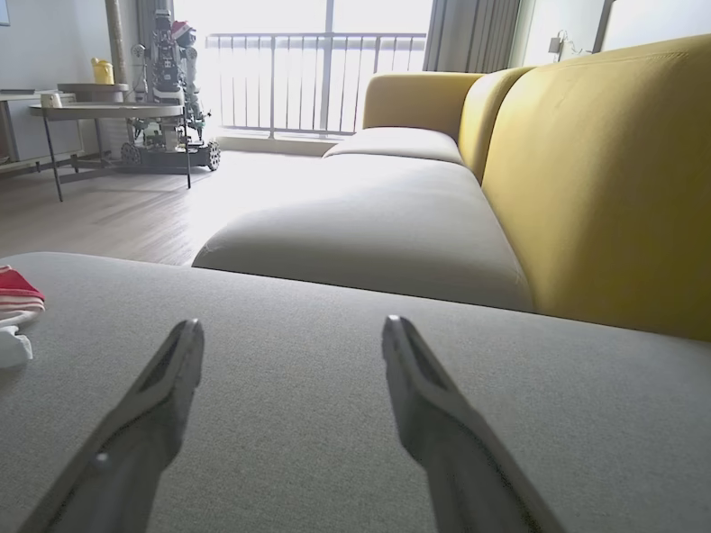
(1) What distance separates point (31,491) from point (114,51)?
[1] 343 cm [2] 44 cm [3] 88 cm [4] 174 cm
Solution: [1] 343 cm
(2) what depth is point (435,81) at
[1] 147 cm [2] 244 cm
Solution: [2] 244 cm
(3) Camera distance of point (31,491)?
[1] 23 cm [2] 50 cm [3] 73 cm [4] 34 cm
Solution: [1] 23 cm
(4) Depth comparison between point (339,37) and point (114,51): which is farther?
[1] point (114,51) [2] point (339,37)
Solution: [2] point (339,37)
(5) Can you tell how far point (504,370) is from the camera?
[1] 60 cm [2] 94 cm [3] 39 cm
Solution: [3] 39 cm
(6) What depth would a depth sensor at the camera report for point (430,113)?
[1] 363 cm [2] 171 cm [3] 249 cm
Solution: [3] 249 cm
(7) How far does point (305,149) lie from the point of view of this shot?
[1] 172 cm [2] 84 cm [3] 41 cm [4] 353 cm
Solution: [4] 353 cm
